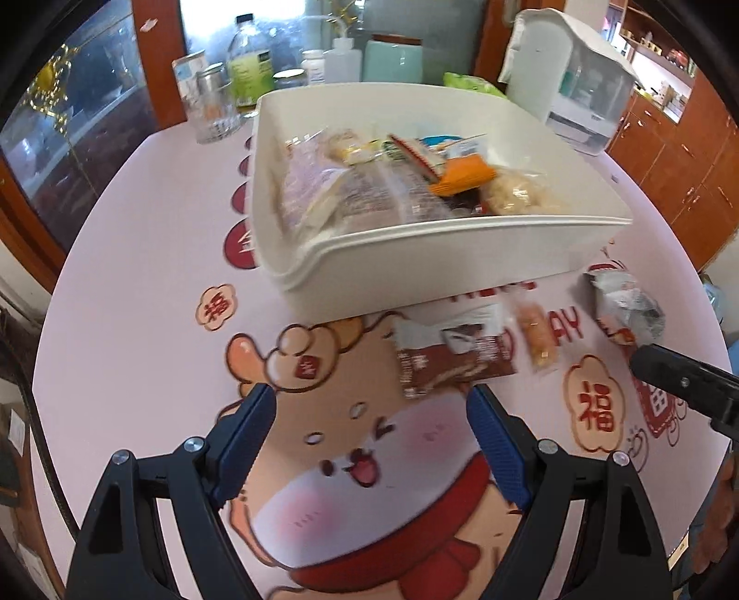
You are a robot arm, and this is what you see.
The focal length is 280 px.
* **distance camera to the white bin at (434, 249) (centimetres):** 14.4
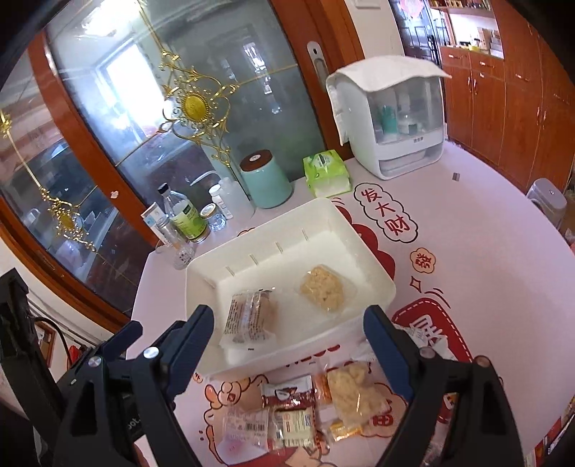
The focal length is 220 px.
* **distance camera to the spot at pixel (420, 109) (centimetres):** 38.2
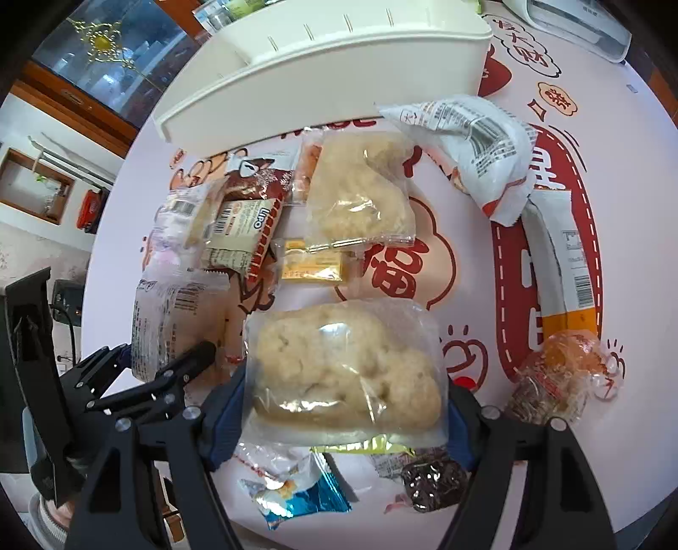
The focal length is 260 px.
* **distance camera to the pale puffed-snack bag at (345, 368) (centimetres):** 9.3
